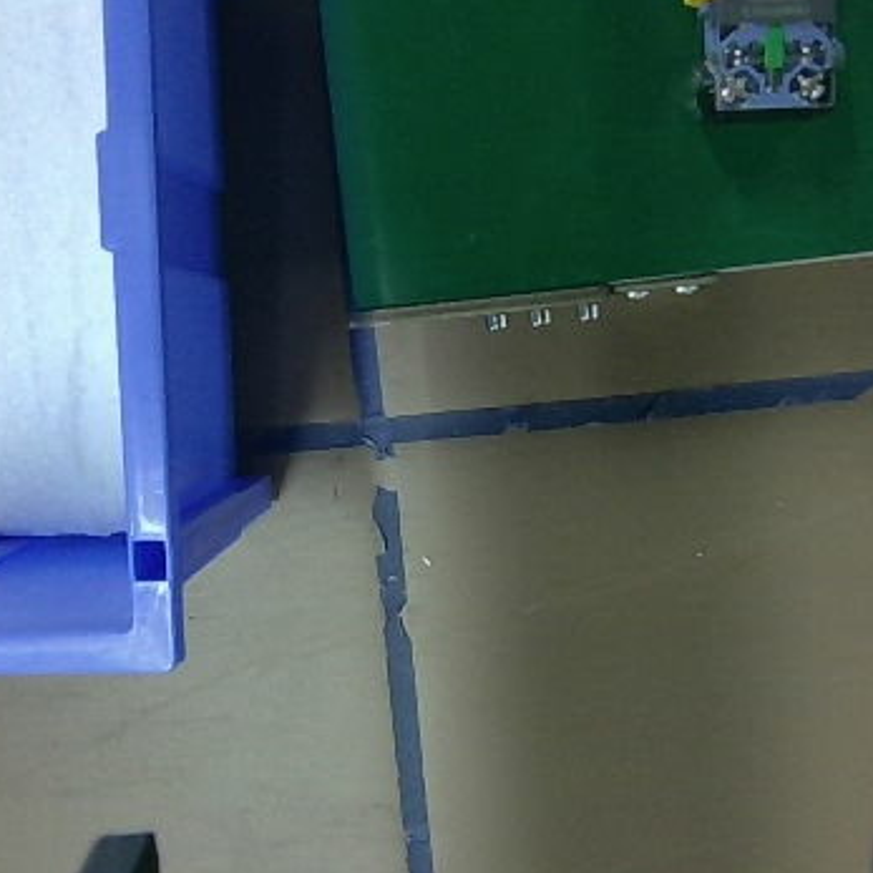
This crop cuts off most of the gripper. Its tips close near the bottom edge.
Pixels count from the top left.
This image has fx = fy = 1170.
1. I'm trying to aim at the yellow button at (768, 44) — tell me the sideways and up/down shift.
0.087m to the right, 0.150m up
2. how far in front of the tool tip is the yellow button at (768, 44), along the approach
Approximately 0.193m
